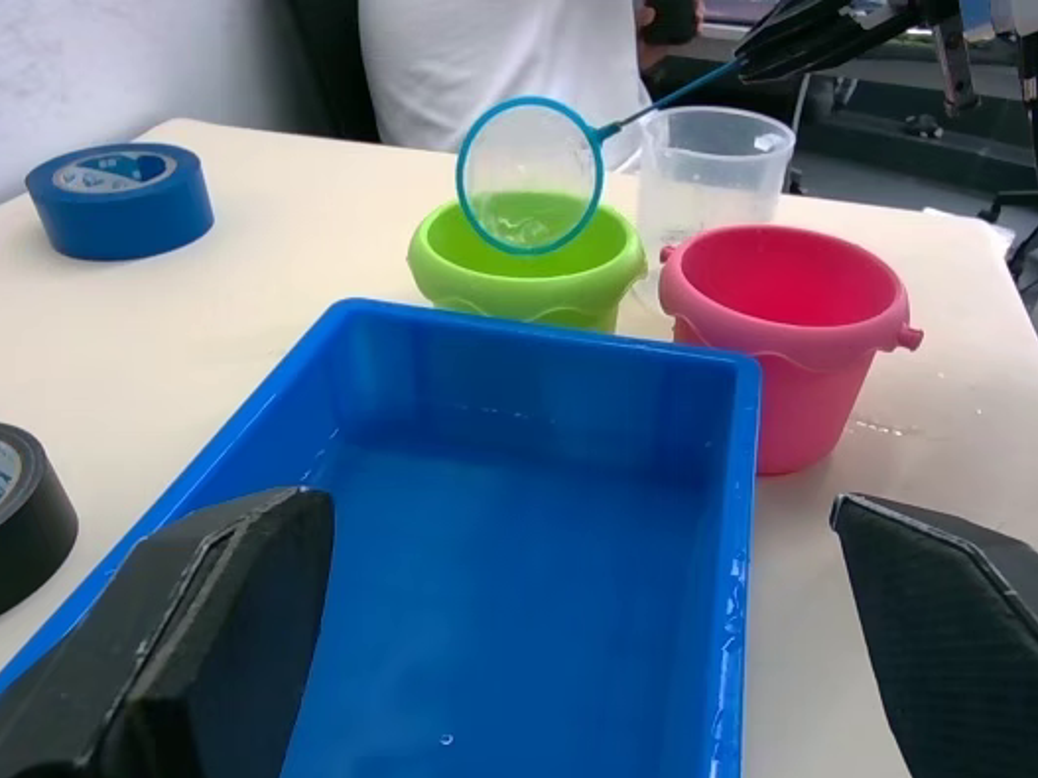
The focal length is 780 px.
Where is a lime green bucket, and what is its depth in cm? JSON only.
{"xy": [572, 286], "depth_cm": 34.7}
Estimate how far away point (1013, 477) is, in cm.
38.8
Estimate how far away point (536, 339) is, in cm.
33.0
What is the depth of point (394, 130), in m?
1.011
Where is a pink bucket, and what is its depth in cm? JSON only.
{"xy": [798, 300], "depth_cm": 41.2}
